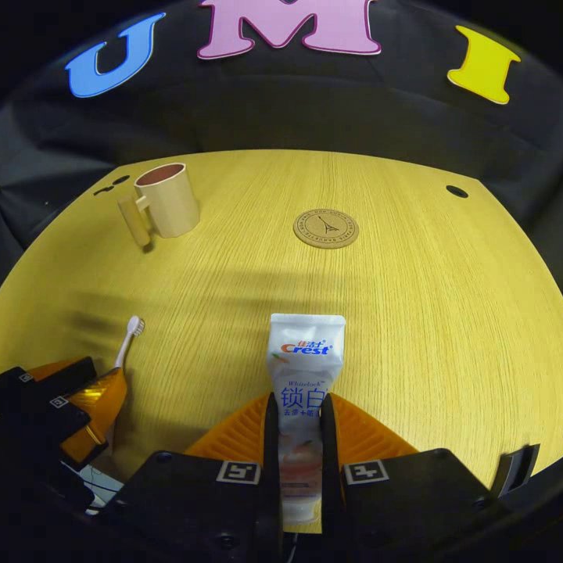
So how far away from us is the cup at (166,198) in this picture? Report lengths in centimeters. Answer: The depth is 27.7 centimeters.
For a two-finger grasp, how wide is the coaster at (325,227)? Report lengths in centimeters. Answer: 8.7 centimeters wide.
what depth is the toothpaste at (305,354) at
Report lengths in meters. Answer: The camera is 0.125 meters from the toothpaste at (305,354).
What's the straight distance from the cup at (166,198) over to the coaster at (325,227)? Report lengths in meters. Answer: About 0.220 meters.
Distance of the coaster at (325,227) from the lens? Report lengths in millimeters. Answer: It's about 327 millimeters away.
